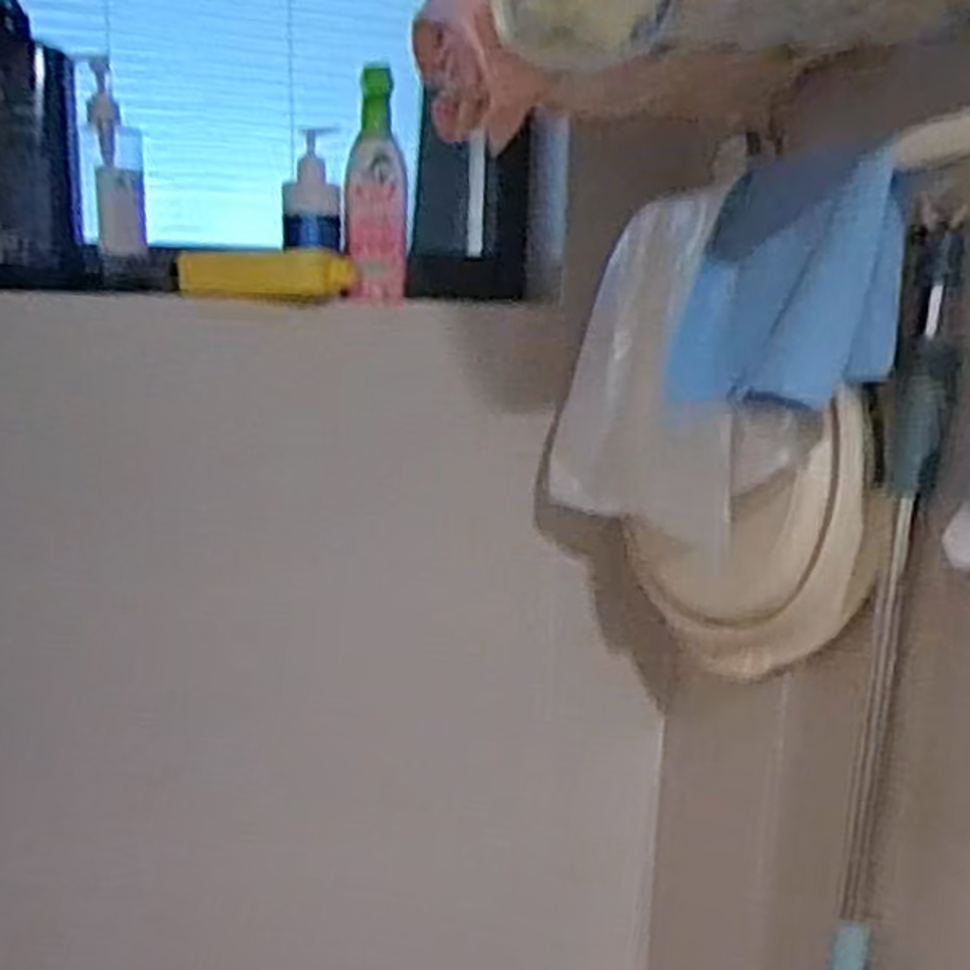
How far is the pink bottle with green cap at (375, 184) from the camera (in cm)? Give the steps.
Opposite edges: (376, 64), (375, 301)
Real span ≈ 23.6 cm
Apparent span = √((376 - 375)² + (301 - 64)²) = 237 px
Focal length ≈ 1020 px
Distance = focal length × real span / apparent span = 1020 × 23.6 / 237 = 101.6 cm
